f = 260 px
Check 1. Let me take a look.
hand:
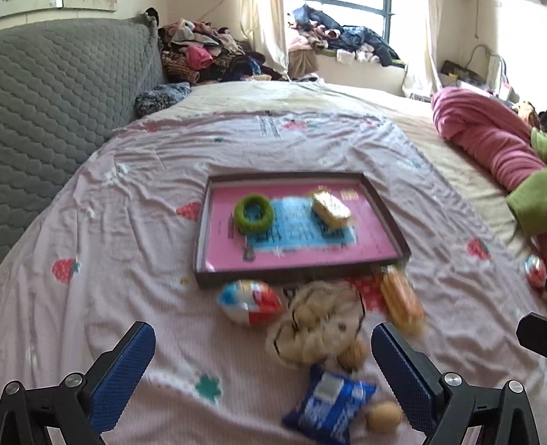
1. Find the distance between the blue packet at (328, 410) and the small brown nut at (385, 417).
0.055 metres
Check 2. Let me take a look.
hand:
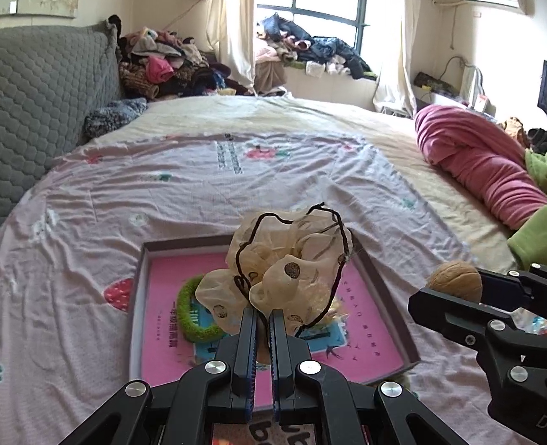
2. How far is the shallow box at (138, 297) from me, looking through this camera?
0.265 metres
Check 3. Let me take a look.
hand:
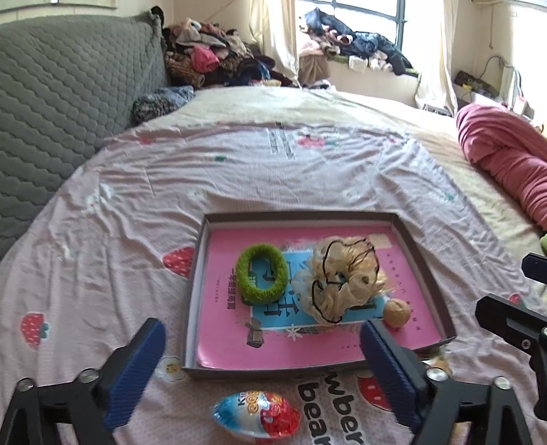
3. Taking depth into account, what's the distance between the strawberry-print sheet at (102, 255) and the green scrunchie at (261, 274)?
0.249 metres
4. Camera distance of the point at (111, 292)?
0.286 metres
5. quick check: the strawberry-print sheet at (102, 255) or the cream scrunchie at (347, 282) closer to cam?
the cream scrunchie
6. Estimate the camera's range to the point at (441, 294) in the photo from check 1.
0.306 metres
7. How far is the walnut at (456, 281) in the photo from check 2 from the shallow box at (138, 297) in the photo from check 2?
0.304 metres
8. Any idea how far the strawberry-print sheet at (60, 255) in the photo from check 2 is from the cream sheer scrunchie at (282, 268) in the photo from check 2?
0.395 metres
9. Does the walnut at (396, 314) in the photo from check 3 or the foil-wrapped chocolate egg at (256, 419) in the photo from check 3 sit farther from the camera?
the walnut
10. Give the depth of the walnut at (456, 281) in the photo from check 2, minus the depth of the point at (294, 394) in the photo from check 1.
-0.115 metres
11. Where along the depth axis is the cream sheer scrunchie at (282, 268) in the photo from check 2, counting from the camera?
0.125 metres
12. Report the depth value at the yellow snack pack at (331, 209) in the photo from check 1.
0.407 metres
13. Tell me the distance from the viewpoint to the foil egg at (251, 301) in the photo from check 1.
0.262 metres
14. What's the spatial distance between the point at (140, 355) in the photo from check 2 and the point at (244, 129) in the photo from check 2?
0.765 metres
